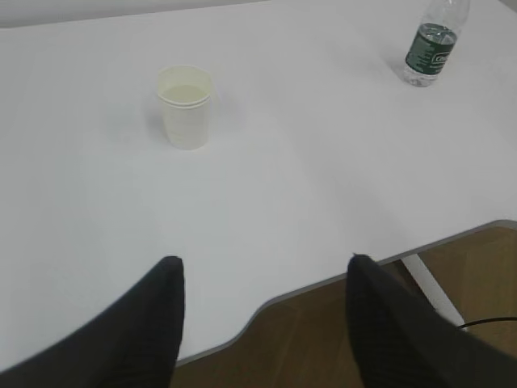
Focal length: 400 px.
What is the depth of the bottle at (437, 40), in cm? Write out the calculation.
Real size ≈ 5.5 cm
Edge pixels: (418, 31), (452, 48)
Apparent size = √((452 − 418)² + (48 − 31)²) = 38 px
Distance = focal length × real size / apparent size = 400 × 5.5 / 38 = 57.9 cm
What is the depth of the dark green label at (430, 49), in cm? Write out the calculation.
Real size ≈ 5.4 cm
Edge pixels: (414, 42), (448, 57)
Apparent size = √((448 − 414)² + (57 − 42)²) = 37 px
Distance = focal length × real size / apparent size = 400 × 5.4 / 37 = 58.4 cm
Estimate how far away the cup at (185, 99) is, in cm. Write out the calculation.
Real size ≈ 10.1 cm
Edge pixels: (185, 65), (185, 149)
Apparent size = 149 − 65 = 84 px
Distance = focal length × real size / apparent size = 400 × 10.1 / 84 = 48.1 cm
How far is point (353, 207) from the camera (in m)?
0.47
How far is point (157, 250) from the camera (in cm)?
41.3
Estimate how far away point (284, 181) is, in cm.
48.7
